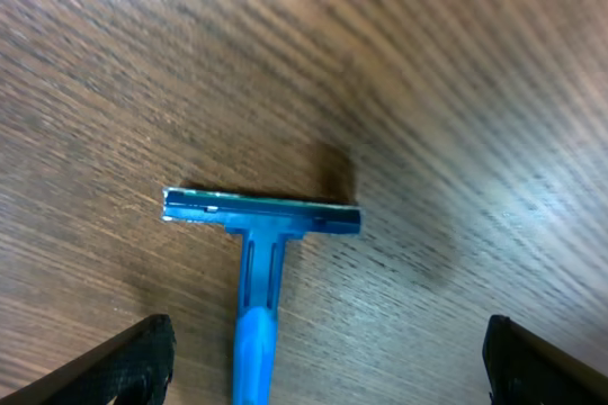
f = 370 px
Query: what in-plane offset gets the end effector aligned with the blue razor at (x=270, y=221) in the wrist cam view
(a) left: 1.2 centimetres and down: 3.3 centimetres
(b) left: 1.2 centimetres and up: 3.3 centimetres
Result: (b) left: 1.2 centimetres and up: 3.3 centimetres
